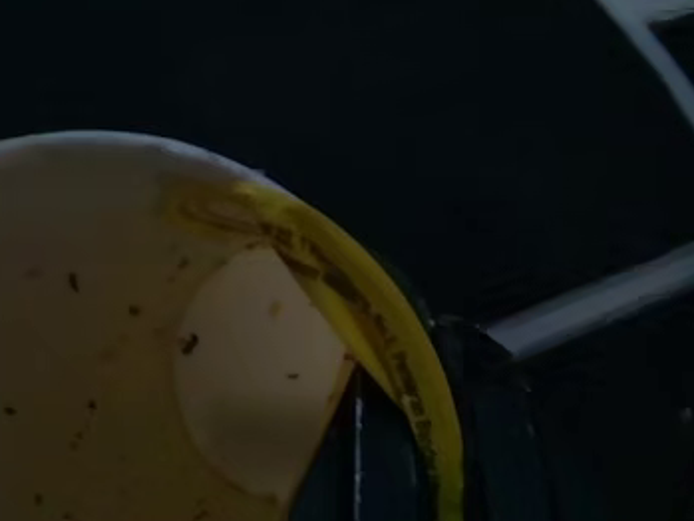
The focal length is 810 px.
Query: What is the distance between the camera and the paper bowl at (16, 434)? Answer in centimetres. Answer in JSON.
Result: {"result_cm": 13.6}
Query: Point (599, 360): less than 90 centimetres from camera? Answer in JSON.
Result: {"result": true}
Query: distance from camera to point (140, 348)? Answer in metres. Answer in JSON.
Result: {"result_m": 0.152}
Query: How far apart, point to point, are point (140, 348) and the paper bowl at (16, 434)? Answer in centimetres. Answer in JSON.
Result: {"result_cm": 2.6}
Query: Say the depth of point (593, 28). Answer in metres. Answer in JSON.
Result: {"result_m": 0.691}
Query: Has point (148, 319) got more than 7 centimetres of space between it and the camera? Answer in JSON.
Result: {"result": true}
